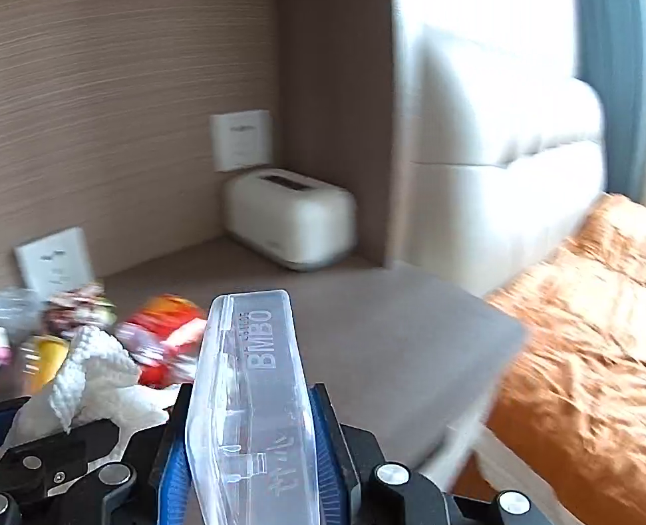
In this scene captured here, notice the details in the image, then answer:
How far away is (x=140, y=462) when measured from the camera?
75mm

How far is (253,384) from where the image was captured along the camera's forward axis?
0.10m

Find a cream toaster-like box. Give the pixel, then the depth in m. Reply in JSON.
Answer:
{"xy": [287, 219], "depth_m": 0.488}

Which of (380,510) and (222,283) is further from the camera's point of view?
(222,283)

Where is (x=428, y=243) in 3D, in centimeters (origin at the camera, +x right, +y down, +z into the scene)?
(19.2, -3.6, 72.5)

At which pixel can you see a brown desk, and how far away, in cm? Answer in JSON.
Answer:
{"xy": [354, 329], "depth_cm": 41.8}

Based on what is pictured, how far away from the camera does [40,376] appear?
267 millimetres

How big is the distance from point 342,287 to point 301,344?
11.3 cm

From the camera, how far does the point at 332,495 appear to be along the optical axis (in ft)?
0.25

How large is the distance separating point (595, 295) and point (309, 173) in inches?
36.68

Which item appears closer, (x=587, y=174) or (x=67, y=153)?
(x=67, y=153)

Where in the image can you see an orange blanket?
[640,342]

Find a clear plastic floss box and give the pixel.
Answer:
[252, 422]

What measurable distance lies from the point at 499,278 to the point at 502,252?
0.199 ft

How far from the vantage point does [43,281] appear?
1.392ft

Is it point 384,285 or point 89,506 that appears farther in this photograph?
point 384,285

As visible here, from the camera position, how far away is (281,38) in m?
0.53

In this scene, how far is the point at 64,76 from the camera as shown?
368 millimetres

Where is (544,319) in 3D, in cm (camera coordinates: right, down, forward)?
(54.5, 12.2, 88.3)

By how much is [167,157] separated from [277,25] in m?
0.25

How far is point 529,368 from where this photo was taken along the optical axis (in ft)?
2.42
